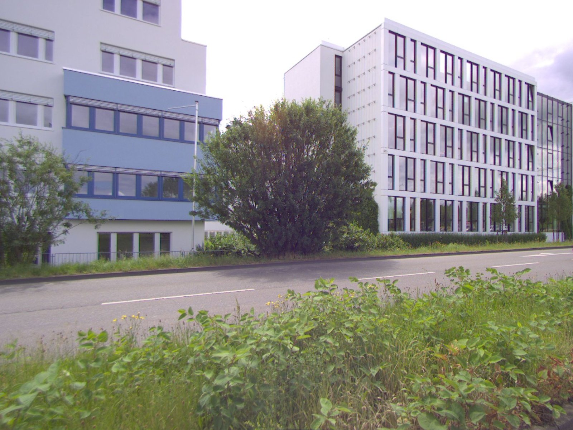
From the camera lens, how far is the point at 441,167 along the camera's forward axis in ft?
112

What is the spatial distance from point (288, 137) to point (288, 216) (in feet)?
9.41

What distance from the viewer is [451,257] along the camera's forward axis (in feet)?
45.8

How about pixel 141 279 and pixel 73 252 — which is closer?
pixel 141 279

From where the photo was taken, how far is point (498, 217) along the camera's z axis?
105ft

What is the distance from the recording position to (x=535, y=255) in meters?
14.8

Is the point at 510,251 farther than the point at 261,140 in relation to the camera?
Yes

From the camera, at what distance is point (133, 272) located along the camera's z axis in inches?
390

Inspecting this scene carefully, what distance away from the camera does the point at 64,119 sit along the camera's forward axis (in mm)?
20366

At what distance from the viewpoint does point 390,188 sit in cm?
3063

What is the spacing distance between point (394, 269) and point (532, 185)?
4096cm

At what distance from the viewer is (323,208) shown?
46.0ft

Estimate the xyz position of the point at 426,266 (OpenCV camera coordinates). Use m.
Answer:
(4.54, 1.59, 11.23)

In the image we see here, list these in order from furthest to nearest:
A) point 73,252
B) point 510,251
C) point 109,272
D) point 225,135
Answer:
point 73,252
point 510,251
point 225,135
point 109,272

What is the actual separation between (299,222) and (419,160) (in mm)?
24127

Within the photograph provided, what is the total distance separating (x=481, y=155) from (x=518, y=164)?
22.8 ft

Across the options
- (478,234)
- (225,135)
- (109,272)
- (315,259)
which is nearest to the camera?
(109,272)

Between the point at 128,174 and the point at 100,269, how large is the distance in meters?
18.0

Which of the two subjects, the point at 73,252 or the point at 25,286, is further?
the point at 73,252

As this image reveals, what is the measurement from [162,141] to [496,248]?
2020cm

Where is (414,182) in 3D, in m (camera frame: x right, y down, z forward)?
(11.80, -2.85, 32.09)

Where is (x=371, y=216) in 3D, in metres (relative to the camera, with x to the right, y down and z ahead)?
(7.52, 0.14, 30.75)

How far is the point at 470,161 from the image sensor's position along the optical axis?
35997 mm
